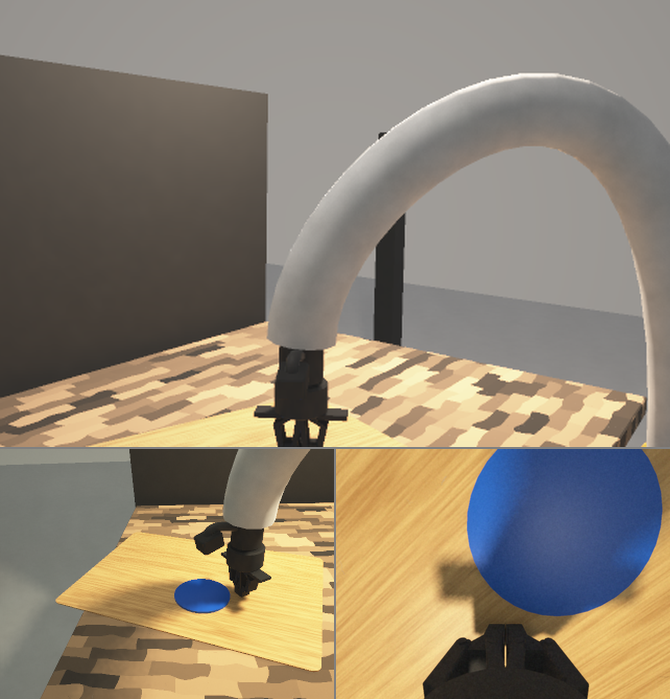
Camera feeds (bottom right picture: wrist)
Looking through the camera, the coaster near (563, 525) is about 101 millimetres away.
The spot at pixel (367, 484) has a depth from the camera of 102 millimetres.
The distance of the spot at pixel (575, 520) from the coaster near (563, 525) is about 6 millimetres.
